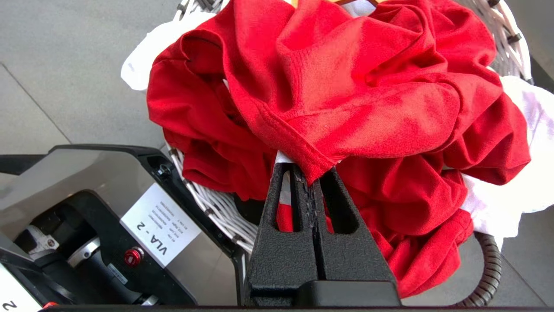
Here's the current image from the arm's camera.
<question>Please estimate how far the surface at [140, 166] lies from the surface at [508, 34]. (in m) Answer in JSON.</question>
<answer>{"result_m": 0.438}</answer>
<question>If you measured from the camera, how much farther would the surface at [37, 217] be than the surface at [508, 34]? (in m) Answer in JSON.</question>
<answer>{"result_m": 0.190}</answer>
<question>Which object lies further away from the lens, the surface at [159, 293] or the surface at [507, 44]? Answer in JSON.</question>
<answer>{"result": "surface at [159, 293]"}</answer>
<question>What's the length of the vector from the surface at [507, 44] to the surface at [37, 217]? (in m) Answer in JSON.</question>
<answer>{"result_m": 0.632}</answer>
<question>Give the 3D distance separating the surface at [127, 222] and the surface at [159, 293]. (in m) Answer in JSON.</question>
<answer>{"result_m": 0.114}</answer>
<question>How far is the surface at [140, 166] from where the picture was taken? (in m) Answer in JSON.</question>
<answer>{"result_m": 0.393}</answer>
